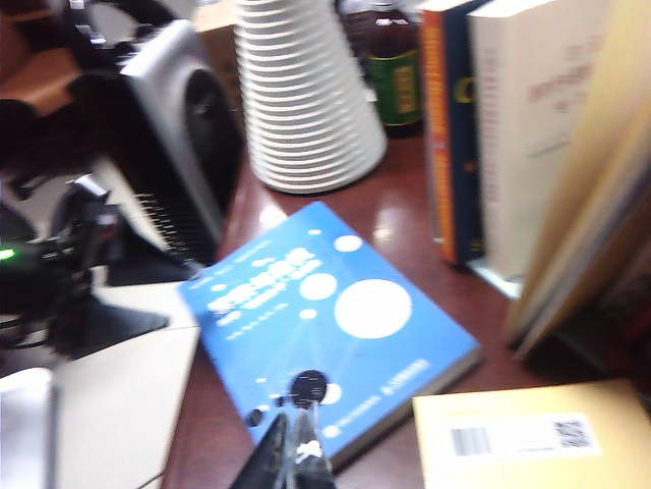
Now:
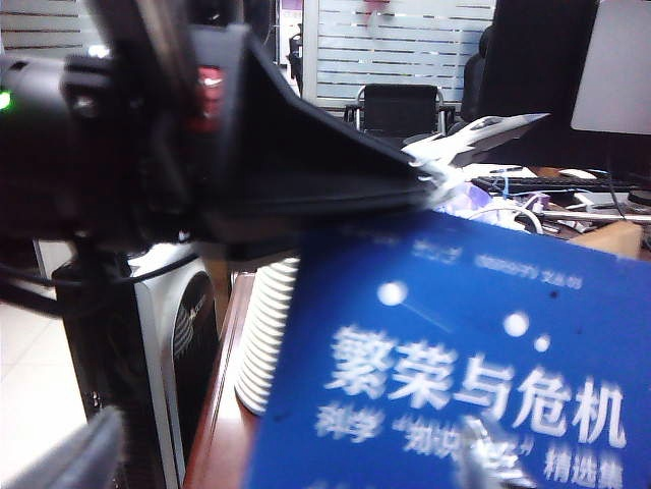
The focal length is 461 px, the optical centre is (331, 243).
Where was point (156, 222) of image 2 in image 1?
out of view
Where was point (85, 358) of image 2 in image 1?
[122, 161]
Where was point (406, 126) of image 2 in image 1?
out of view
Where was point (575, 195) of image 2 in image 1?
out of view
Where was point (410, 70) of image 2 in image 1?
out of view
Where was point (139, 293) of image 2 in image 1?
[134, 88]
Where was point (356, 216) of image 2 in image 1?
out of view
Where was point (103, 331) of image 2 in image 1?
[124, 133]
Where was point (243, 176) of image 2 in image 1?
out of view
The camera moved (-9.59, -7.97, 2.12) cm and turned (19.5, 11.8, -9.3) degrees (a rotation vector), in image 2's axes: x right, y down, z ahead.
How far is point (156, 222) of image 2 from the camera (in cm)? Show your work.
Same point in image 1: out of view, so can't triangulate
Depth by eye ~ 14.8 cm
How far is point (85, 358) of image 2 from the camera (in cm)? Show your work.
Same point in image 1: (122, 161)
Lens distortion: small
Corrected for the turn = (122, 161) rotated by (-19.5, -11.8, 9.3) degrees = (4, 274)
Parallax in y = 274 - 358 = -84 px
Pixels from centre = 274 - 243 = 31 px
Depth = (focal length * move down - pixels from centre * move ahead) / parallax = (461 * (-7.97) - 31 * 2.12) / (-84) = (-3674.17 - 65.72) / (-84) = -3739.89 / (-84) = 44.5 cm
